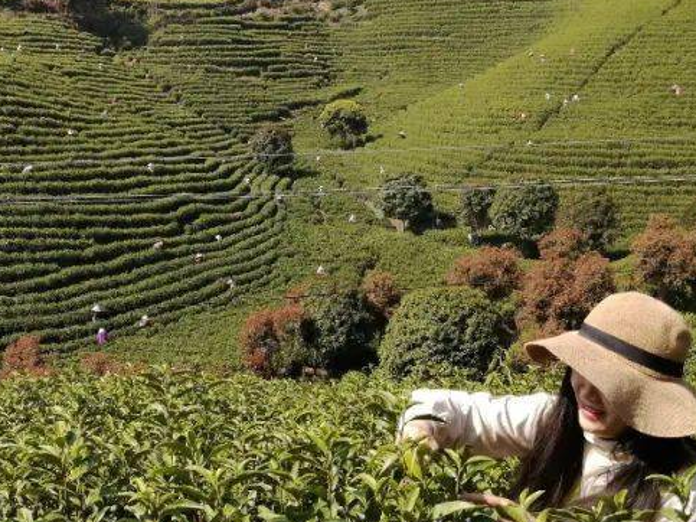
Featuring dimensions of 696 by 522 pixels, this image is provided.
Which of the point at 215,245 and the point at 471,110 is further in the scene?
the point at 471,110

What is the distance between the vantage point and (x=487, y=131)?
1688 inches

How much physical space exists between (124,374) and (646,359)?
4379 millimetres

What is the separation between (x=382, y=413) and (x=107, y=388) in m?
2.19

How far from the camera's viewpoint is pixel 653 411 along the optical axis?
2918 millimetres

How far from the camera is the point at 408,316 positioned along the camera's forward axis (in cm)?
2461

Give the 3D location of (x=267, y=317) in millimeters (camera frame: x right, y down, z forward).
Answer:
(-2562, 1720, 26380)

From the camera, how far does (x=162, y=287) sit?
102 ft

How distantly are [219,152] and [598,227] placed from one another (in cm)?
1954

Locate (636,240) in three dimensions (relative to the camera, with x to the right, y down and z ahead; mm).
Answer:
(8784, -775, 28762)

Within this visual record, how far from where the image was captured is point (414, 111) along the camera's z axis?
49919 mm

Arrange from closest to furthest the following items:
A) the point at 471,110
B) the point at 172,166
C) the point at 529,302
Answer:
the point at 529,302 → the point at 172,166 → the point at 471,110

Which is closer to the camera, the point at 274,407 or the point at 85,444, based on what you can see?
the point at 85,444

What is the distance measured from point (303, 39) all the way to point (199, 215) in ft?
103

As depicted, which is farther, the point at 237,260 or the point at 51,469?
the point at 237,260

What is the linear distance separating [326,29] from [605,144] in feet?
106

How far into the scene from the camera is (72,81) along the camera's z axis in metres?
45.8

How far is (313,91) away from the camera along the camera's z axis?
56.3 metres

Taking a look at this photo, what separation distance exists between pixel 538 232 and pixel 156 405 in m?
29.3

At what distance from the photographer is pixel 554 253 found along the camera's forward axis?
2875 centimetres

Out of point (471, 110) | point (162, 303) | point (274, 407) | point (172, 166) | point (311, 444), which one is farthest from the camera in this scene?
point (471, 110)

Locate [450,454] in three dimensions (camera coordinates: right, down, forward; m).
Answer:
(0.29, 0.58, 2.75)

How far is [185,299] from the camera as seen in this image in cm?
3113
